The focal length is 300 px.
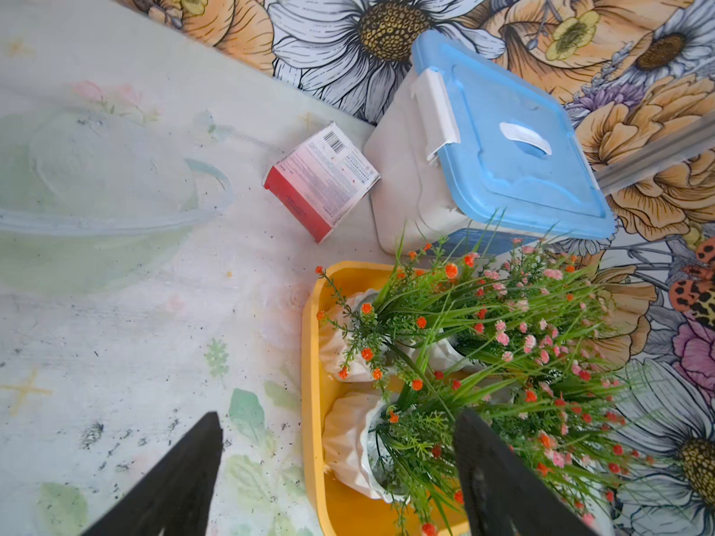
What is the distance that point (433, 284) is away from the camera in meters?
0.260

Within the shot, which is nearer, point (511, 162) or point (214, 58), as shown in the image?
point (511, 162)

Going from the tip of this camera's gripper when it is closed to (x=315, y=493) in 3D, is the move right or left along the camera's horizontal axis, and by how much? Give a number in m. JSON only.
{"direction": "left", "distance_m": 0.030}

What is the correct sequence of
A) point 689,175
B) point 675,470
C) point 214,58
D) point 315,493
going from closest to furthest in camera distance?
point 315,493, point 214,58, point 675,470, point 689,175

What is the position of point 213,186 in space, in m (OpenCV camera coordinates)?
(-0.174, -0.092, 0.352)

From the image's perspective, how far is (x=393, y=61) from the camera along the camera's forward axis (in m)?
0.468

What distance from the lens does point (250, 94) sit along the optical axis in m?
0.423

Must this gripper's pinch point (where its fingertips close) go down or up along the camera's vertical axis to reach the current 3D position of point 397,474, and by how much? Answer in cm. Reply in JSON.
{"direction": "down", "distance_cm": 11.0}

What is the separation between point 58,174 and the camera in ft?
0.902

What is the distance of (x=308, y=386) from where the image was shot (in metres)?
0.280

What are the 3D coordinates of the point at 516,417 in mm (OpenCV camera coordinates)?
(139, 123, 275)

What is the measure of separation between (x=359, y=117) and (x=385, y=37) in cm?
13.9

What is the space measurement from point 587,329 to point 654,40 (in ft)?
1.383

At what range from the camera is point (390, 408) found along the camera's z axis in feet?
0.835

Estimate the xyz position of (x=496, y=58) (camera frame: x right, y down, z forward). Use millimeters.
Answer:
(213, -303, 467)

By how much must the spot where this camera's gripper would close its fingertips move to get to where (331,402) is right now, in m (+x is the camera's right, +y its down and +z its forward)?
(-0.026, 0.095, 0.249)

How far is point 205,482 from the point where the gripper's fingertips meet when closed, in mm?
40

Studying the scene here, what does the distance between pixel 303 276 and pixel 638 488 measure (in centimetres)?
69.8

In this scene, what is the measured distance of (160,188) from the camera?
32.0 cm

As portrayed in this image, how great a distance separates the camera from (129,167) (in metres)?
0.310

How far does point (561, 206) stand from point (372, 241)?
0.246m

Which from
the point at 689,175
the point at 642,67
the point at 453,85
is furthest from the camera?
the point at 689,175

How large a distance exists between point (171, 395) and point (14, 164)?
0.247m

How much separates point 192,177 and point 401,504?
0.371 meters

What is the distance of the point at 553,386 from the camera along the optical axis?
0.324 meters

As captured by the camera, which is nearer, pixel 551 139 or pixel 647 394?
pixel 551 139

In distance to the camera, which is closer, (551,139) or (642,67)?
(551,139)
